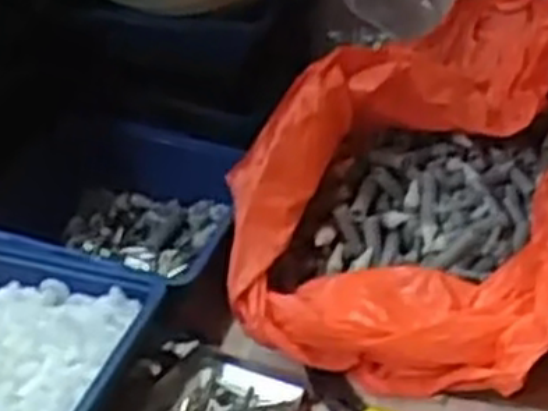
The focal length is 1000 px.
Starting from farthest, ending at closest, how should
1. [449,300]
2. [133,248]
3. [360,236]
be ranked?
[133,248], [360,236], [449,300]

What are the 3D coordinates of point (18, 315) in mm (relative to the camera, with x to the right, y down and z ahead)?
(-124, 54, 524)

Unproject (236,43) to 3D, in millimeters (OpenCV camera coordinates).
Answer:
(-22, -99, 621)

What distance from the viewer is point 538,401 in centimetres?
48.6

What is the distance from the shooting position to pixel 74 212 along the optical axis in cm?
64.0

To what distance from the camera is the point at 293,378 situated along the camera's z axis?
52.1cm

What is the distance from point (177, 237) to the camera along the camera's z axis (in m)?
0.63

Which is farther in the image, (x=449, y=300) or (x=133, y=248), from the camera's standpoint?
(x=133, y=248)

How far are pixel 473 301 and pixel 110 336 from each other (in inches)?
7.06

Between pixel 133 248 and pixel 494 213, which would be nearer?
pixel 494 213

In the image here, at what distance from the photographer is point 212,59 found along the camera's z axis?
24.60 inches

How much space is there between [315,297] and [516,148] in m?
0.16

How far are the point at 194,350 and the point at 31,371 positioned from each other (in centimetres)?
8.3

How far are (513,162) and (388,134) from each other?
0.08 meters

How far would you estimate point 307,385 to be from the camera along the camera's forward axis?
1.697 ft

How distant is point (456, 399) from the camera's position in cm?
49.6

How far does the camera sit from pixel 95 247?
0.62 m

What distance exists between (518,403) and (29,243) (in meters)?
0.27

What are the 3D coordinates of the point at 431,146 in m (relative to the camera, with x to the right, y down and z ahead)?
(0.093, -0.035, 0.587)

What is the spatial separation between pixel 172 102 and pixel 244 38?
6.0 cm

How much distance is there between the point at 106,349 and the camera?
50.5cm

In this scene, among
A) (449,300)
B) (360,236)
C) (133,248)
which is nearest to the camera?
(449,300)

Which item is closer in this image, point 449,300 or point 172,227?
point 449,300
